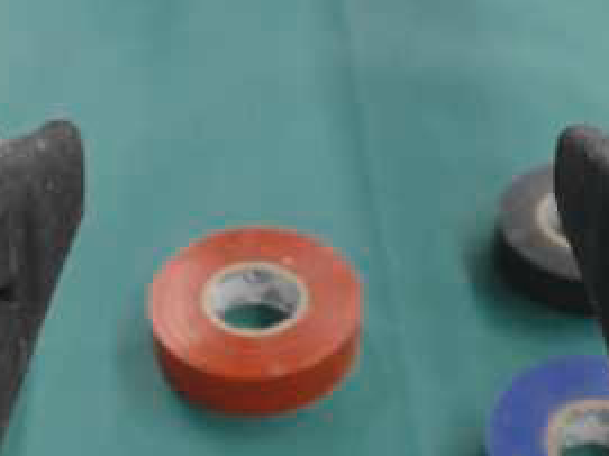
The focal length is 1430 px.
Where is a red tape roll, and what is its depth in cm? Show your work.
Pixel: (255, 311)
Edge pixels: (149, 321), (360, 321)
Apparent size = 360 - 149 = 211 px
Physical size: about 7.3 cm
Distance = focal length * physical size / apparent size = 1430 * 7.3 / 211 = 49.5 cm
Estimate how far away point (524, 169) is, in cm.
59.1
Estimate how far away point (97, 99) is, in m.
0.622
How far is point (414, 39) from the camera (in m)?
0.665
